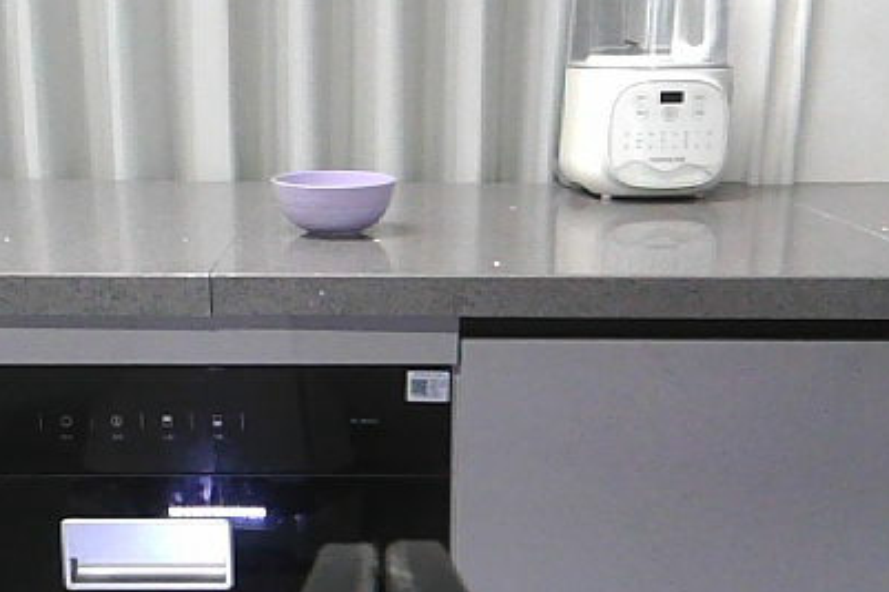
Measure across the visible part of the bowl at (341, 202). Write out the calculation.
True size ≈ 11.2 cm
Opposite edges: (280, 202), (389, 202)
Apparent size = 389 - 280 = 109 px
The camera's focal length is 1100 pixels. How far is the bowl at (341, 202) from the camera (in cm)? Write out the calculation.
Distance from the camera = focal length × true size / apparent size = 1100 × 11.2 / 109 = 113.0 cm
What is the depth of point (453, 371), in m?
1.016
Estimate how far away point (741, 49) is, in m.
1.522
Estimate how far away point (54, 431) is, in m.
1.030
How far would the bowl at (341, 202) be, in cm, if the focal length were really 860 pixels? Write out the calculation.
Distance from the camera = focal length × true size / apparent size = 860 × 11.2 / 109 = 88.4 cm
